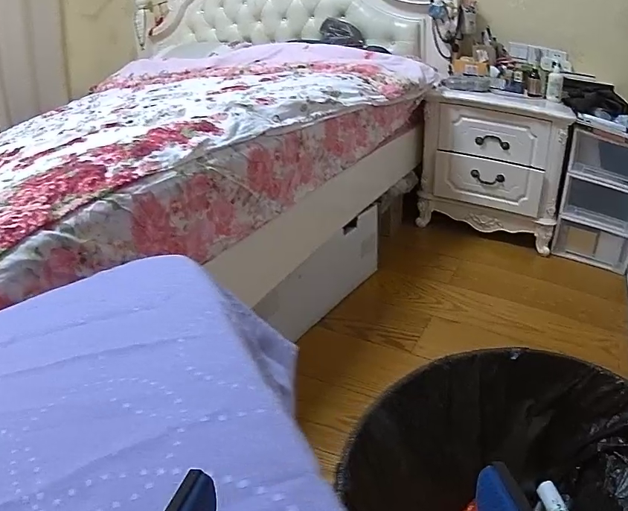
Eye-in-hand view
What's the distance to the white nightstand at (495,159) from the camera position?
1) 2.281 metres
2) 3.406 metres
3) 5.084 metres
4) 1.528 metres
4

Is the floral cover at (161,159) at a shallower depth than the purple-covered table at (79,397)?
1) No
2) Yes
1

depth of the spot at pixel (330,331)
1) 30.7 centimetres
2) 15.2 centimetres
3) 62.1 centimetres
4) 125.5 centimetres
4

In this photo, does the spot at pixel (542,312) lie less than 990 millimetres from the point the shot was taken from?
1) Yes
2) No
2

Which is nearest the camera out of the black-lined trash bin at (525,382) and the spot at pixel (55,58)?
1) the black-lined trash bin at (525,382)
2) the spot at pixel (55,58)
1

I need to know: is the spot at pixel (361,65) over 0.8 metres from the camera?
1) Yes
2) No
1

